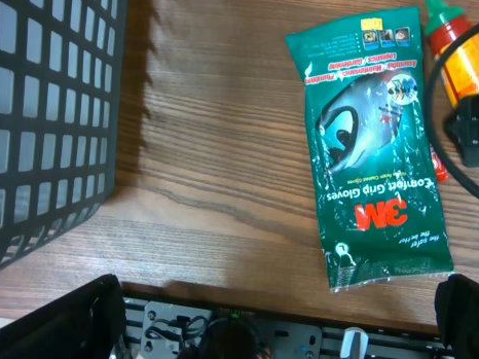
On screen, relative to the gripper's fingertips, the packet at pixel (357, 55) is higher.
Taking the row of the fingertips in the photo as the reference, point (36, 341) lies below it.
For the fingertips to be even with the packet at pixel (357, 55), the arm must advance 11.3 inches.
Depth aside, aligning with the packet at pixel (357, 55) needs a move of 2.9 inches to the right and 1.3 inches up.
